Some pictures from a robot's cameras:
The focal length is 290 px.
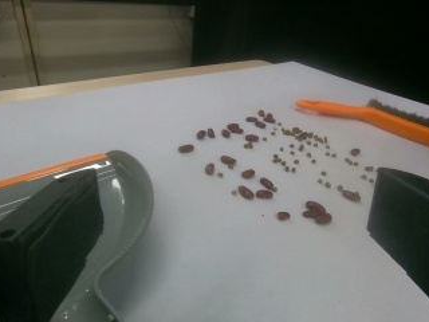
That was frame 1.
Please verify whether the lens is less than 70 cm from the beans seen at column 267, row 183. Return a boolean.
True
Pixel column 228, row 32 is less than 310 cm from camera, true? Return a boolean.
True
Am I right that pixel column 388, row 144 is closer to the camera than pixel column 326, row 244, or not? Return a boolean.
False
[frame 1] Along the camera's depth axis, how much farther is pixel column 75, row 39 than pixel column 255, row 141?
Around 101.3 cm
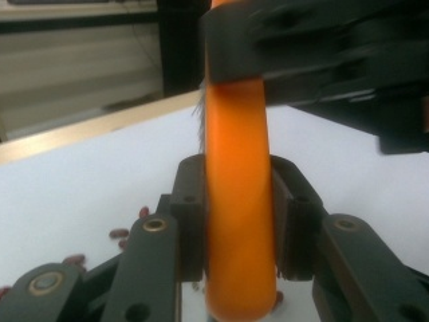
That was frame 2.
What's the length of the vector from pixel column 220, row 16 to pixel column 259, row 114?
Around 3.1 cm
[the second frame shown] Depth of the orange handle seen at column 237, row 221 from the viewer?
Around 8.6 cm
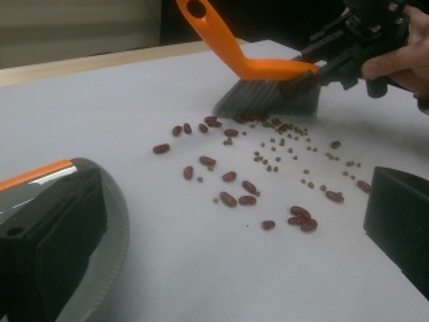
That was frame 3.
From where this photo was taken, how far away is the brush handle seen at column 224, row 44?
Around 27.9 cm
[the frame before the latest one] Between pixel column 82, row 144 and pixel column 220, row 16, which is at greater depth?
Pixel column 82, row 144
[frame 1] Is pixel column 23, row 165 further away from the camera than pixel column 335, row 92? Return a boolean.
False
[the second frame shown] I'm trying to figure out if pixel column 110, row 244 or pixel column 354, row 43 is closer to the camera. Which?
Pixel column 354, row 43
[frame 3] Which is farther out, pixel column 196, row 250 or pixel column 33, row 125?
Pixel column 33, row 125
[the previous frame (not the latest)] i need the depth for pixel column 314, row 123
Around 45.1 cm
